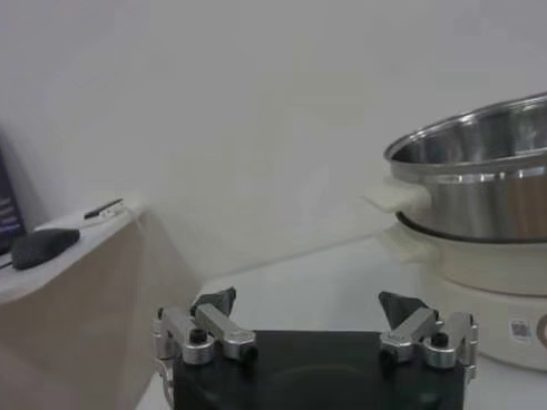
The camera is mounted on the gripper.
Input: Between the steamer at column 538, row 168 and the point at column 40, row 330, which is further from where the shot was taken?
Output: Probably the point at column 40, row 330.
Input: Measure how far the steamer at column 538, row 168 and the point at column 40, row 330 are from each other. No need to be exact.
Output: About 103 cm.
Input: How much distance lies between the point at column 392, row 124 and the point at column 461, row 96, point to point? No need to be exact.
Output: Approximately 13 cm.
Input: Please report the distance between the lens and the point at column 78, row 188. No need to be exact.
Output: 79 cm, roughly.
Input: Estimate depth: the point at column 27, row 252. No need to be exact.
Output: The point at column 27, row 252 sits about 54 cm away.
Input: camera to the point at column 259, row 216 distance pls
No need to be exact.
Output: That's 76 cm.
